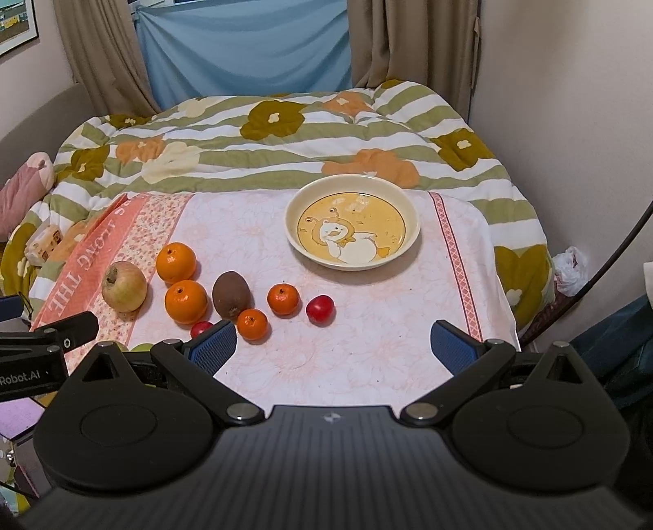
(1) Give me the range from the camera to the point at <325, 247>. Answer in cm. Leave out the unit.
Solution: 43.3
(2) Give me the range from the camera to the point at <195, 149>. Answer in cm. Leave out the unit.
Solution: 100.7
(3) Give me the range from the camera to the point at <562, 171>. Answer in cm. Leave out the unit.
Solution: 76.6
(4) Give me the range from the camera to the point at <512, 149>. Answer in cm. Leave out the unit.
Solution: 105.7
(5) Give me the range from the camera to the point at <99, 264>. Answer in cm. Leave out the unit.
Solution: 42.6
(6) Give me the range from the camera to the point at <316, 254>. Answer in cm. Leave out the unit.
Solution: 42.6
